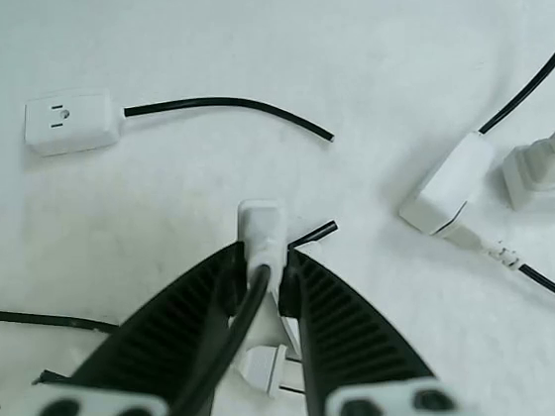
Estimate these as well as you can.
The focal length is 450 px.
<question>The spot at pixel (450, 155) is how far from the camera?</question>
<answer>Its depth is about 22.0 cm.</answer>
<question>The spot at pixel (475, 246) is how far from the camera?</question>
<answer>Its depth is about 22.7 cm.</answer>
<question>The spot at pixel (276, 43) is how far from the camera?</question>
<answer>Its depth is about 30.2 cm.</answer>
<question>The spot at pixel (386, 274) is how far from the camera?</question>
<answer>Its depth is about 23.5 cm.</answer>
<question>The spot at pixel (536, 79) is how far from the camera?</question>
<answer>Its depth is about 25.1 cm.</answer>
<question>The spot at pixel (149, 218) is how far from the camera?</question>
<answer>Its depth is about 26.1 cm.</answer>
